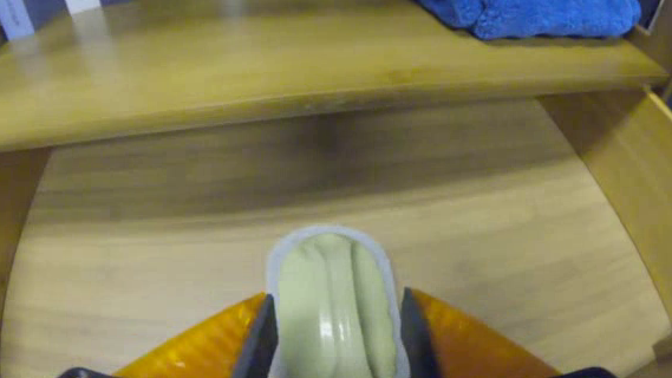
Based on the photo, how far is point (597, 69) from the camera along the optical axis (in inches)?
7.28

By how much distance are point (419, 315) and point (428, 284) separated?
107 mm

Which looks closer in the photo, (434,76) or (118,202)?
(434,76)

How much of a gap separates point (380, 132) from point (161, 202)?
0.615 feet

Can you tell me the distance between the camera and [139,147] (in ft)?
0.995

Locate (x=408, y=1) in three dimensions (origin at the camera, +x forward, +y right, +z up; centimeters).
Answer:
(23.5, 5.0, 14.8)

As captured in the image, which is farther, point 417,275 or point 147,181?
point 147,181

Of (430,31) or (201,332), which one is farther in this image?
(430,31)

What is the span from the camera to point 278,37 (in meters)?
0.196

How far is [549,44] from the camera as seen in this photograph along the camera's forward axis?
0.198m

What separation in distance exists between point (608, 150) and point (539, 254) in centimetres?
12.1

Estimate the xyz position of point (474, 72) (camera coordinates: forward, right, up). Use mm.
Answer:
(173, 68, 64)

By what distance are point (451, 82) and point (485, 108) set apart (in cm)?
19.8

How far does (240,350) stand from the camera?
10.7 centimetres

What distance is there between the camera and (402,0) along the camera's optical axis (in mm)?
235

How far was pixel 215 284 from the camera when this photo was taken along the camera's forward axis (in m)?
0.227

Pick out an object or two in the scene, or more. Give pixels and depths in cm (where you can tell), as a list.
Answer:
- white-rimmed clear packet (334, 317)
- countertop (242, 57): 18.1 cm
- wooden drawer (650, 193): 21.7 cm

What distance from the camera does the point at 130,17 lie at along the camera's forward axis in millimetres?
232
